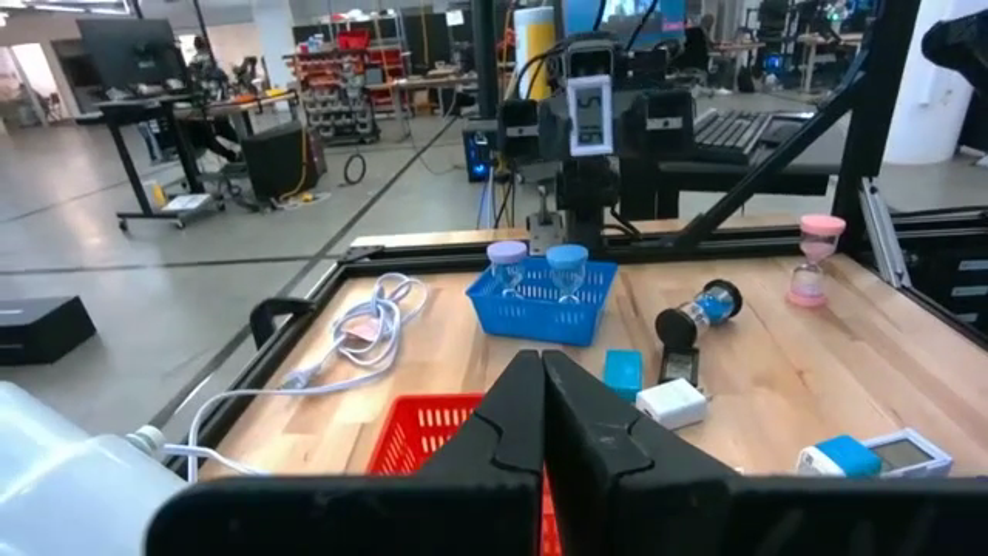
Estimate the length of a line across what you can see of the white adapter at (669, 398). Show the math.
Actual size ≈ 3.8 cm
Edge pixels: (664, 383), (679, 427)
Size in the image = √((679 - 664)² + (427 - 383)²) = 46 px
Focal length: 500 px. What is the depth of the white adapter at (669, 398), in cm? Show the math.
Distance from the camera = focal length × actual size / size in the image = 500 × 3.8 / 46 = 41.3 cm
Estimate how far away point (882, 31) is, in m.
0.586
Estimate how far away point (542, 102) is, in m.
0.489
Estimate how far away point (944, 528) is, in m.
0.037
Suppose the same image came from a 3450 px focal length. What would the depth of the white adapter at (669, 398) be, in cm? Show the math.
Distance from the camera = focal length × actual size / size in the image = 3450 × 3.8 / 46 = 285.0 cm
